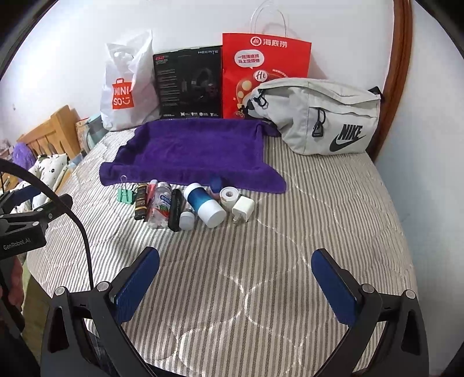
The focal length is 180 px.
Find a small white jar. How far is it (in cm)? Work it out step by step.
Location: (187, 220)
Opposite edges: (185, 230), (188, 211)
Span in the image = sqrt((188 - 185)^2 + (230 - 211)^2) = 19 px
Physical span: about 3.0 cm
Depth = focal length * physical span / span in the image = 180 * 3.0 / 19 = 28.4 cm
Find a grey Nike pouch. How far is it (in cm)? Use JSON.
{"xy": [319, 116], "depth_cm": 32.3}
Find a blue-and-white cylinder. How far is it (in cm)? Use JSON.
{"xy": [205, 206], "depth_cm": 26.1}
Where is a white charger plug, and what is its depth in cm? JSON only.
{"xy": [243, 209], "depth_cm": 27.0}
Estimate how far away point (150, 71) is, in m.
0.391
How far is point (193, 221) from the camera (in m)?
0.268
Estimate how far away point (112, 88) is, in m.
0.386
